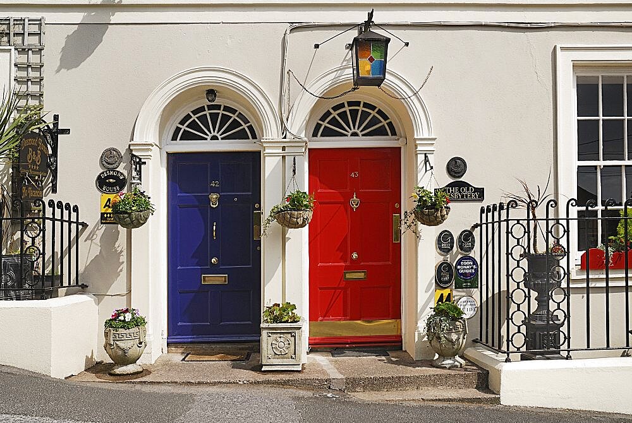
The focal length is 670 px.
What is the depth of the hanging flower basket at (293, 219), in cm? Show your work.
Edge pixels: (275, 219), (311, 219)
Actual size ≈ 36.1 cm
Size in the image = 311 - 275 = 36 px
Depth = focal length * actual size / size in the image = 670 * 36.1 / 36 = 671.9 cm
